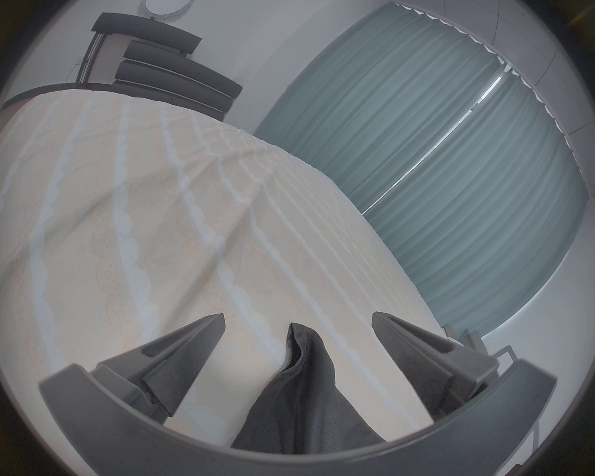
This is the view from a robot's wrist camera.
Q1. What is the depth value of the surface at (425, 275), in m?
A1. 1.096 m.

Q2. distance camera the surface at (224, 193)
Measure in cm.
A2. 20.3 cm.

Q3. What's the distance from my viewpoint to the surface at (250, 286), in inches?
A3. 5.8 in.

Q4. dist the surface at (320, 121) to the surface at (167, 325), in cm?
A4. 180.8 cm.

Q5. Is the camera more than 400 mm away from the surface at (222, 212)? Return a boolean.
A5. False

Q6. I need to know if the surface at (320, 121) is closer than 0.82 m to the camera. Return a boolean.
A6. False

